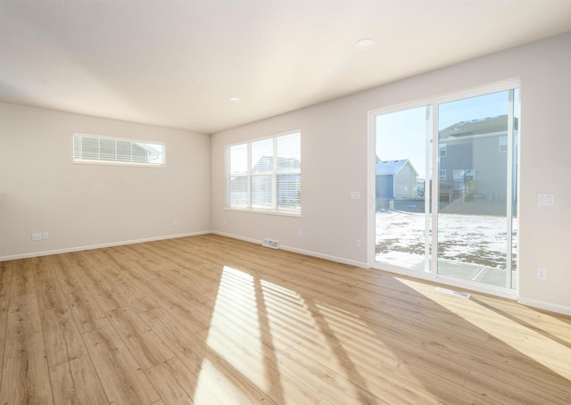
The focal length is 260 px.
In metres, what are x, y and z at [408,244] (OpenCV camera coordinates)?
(1.72, 0.59, 3.70)

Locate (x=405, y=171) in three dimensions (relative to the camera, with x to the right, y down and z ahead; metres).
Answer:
(1.68, -0.43, 3.69)

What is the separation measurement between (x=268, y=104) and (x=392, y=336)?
12.8 feet

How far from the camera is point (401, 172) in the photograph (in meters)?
3.74

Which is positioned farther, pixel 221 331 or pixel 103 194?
pixel 103 194

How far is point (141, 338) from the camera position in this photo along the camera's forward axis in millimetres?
2160

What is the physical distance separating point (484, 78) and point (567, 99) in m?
0.75

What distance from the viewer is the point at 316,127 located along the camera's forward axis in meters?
4.61

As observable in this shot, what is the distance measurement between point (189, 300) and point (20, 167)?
4234 millimetres

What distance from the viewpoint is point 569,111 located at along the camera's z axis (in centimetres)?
249

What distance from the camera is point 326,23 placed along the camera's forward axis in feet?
7.74

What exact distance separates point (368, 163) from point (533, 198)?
6.18 ft

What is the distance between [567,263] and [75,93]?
6.43 metres

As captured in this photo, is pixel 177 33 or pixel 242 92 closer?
pixel 177 33

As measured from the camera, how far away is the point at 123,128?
5.64 m

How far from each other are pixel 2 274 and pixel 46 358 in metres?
2.95

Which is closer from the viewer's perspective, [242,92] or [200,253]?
[242,92]

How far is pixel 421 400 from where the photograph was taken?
4.99 feet

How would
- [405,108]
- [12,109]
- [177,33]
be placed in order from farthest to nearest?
1. [12,109]
2. [405,108]
3. [177,33]

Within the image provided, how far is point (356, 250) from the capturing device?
162 inches

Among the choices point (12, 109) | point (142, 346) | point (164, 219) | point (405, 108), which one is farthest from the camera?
point (164, 219)

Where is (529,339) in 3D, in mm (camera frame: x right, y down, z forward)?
(1970, 1106, 2129)

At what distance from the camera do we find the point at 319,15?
2250 millimetres
